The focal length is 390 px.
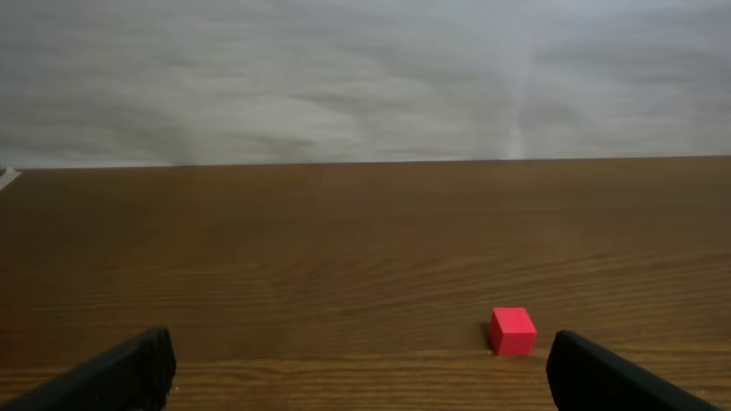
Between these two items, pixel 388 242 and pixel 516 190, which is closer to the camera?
pixel 388 242

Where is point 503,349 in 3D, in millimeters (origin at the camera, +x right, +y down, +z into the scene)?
(107, 112, 304)

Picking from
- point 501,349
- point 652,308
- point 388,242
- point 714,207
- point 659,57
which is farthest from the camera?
point 659,57

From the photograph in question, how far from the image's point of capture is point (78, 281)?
15.17 inches

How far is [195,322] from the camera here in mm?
337

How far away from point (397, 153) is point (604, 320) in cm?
39.3

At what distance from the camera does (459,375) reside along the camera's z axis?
292mm

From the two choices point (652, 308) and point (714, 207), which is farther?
point (714, 207)

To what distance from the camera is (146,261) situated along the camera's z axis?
0.42 m

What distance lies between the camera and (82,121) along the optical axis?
601 millimetres

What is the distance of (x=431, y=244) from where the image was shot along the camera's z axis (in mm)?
443

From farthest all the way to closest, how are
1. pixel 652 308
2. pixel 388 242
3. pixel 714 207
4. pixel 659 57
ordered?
pixel 659 57 → pixel 714 207 → pixel 388 242 → pixel 652 308

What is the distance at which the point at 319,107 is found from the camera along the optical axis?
1.995 ft

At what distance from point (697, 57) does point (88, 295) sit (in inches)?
33.66

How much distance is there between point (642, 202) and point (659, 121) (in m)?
0.20

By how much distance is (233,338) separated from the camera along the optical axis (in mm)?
322

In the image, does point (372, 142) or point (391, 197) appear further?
point (372, 142)

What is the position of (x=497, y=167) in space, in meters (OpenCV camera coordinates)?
(0.212, -0.061, 0.634)

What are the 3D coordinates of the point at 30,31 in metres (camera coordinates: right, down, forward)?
(-0.472, -0.245, 0.536)

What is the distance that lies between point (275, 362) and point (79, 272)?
0.26 m

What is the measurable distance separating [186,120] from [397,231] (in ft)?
1.27

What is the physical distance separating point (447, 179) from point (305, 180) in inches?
8.45

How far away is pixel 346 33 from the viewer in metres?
0.56
